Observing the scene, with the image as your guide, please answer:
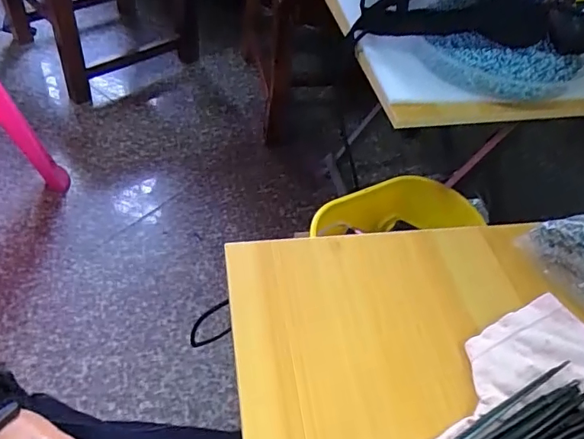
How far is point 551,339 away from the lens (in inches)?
14.79

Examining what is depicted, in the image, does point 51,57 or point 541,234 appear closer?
point 541,234

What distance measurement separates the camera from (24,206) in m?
1.058

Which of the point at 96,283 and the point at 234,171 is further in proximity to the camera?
the point at 234,171

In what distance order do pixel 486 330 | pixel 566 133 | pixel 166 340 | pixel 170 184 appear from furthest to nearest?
pixel 566 133 → pixel 170 184 → pixel 166 340 → pixel 486 330

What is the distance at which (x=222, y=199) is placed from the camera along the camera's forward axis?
114.2 centimetres

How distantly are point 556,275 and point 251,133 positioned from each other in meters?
0.973

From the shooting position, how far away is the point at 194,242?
3.468 ft

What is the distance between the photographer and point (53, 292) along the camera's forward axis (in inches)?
37.06

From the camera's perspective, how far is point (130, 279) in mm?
981

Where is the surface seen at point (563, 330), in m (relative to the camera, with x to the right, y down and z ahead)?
(0.202, 0.082, 0.382)

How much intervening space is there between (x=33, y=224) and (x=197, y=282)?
1.237ft

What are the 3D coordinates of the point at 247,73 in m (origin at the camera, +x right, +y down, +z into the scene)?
(-0.132, -0.429, 1.431)

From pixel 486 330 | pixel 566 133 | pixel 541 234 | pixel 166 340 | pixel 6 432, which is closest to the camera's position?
pixel 6 432

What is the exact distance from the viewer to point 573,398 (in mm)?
342

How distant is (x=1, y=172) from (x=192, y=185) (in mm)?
424

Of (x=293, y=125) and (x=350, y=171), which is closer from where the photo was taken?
(x=350, y=171)

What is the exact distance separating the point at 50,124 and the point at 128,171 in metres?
0.244

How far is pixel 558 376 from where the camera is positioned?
0.354m

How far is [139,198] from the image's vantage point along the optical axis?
111.3cm

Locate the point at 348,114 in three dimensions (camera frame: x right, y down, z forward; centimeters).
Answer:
(15.5, -29.4, 137.9)

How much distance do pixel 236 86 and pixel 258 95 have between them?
77mm

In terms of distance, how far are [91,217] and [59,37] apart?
48.9cm
